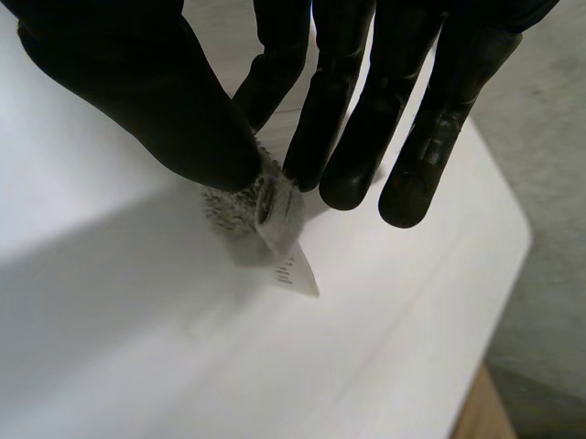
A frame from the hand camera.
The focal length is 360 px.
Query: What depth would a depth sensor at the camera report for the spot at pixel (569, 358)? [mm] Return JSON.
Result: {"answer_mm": 751}
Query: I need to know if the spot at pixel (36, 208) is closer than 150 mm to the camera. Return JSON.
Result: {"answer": false}
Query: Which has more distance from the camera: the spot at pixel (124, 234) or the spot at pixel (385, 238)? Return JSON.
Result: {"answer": "spot at pixel (385, 238)"}
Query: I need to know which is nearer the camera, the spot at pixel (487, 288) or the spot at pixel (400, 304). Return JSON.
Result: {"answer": "spot at pixel (400, 304)"}
